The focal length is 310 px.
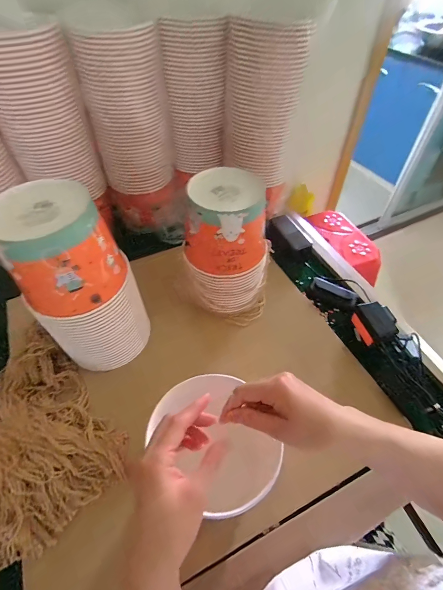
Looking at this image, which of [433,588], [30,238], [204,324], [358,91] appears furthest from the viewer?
[358,91]

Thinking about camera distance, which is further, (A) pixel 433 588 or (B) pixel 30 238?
(B) pixel 30 238

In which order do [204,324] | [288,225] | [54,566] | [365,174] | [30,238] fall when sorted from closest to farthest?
[30,238] < [54,566] < [204,324] < [288,225] < [365,174]

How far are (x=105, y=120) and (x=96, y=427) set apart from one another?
1.924ft

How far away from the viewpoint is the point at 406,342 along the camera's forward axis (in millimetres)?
560

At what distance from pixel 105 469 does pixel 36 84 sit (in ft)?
2.171

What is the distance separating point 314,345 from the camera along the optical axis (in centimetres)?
62.8

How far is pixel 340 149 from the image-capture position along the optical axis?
1402mm

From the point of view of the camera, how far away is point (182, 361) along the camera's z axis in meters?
0.640

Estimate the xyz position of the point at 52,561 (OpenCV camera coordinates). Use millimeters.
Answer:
(-220, 347, 403)

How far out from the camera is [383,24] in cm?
103.1

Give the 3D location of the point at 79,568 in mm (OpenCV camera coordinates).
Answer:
(-187, 361, 409)

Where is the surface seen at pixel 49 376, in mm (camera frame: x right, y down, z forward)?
(-300, 142, 541)

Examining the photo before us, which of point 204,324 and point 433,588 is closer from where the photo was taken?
point 433,588

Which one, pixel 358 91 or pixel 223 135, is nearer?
pixel 223 135

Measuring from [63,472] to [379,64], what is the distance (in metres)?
1.491

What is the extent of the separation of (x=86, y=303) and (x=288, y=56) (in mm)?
559

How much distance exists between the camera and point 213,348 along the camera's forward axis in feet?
2.137

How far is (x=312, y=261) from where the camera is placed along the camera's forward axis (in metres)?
0.751

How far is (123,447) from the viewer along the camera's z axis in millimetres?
492

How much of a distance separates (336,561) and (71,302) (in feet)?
1.538

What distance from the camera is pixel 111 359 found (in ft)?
1.864

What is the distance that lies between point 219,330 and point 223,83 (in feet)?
1.704
